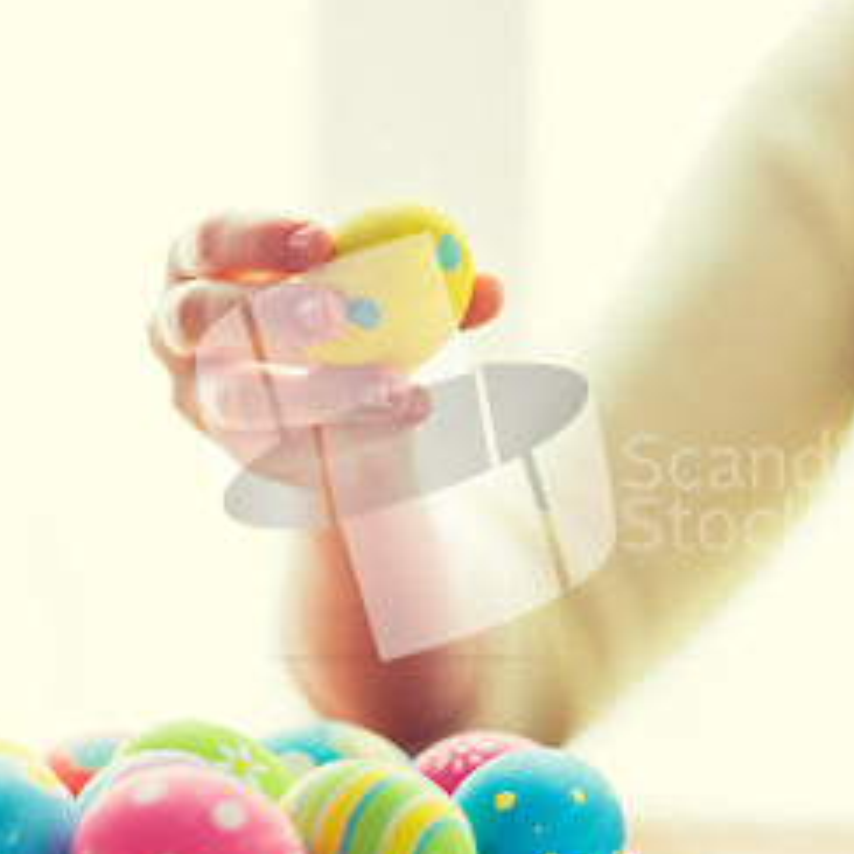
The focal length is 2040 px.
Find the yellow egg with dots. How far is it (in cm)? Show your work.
Position in the image: (393, 285)
Endpoints: (358, 365), (425, 204)
Span in the image = sqrt((425 - 358)**2 + (365 - 204)**2) = 174 px
Actual span ~ 5.4 cm
Distance from the camera = focal length * actual span / span in the image = 2040 * 5.4 / 174 = 63.3 cm
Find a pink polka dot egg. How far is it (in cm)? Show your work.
Position in the image: (187, 838)
Endpoints: (78, 831), (306, 852)
Span in the image = sqrt((306 - 78)**2 + (852 - 831)**2) = 229 px
Actual span ~ 5.8 cm
Distance from the camera = focal length * actual span / span in the image = 2040 * 5.8 / 229 = 51.7 cm
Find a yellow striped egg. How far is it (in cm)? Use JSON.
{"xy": [379, 827], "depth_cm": 53.1}
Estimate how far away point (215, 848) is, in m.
0.513
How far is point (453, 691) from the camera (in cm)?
91.3
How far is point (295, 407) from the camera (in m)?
0.664
